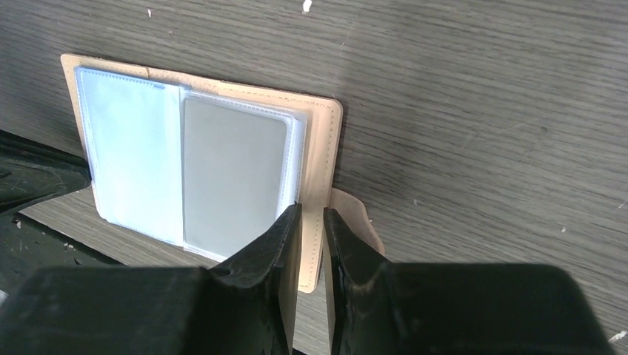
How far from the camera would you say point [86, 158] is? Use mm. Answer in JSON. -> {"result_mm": 195}
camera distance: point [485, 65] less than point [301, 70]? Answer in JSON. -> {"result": true}
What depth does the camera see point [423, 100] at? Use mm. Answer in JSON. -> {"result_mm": 125}
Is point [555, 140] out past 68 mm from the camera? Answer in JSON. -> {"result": true}
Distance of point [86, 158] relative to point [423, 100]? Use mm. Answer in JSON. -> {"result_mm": 197}
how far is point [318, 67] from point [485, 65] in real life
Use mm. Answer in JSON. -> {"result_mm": 63}
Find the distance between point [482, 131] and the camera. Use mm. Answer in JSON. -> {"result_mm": 121}
